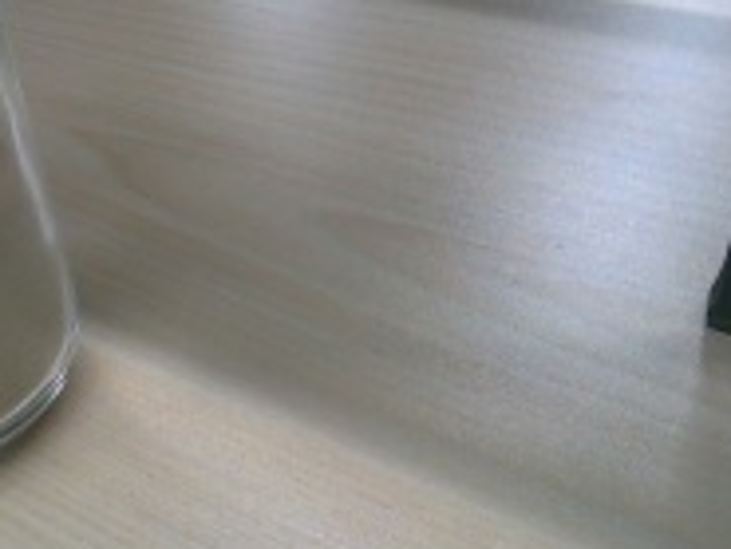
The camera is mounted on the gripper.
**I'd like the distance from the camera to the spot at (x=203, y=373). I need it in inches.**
7.4 in.

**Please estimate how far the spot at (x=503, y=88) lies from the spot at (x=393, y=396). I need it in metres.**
0.142 m.

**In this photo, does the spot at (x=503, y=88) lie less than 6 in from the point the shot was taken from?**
No.

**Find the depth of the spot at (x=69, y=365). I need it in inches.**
7.3 in.

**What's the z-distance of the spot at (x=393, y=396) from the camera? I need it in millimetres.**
186 mm.

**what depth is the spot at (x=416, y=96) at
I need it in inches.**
11.2 in.

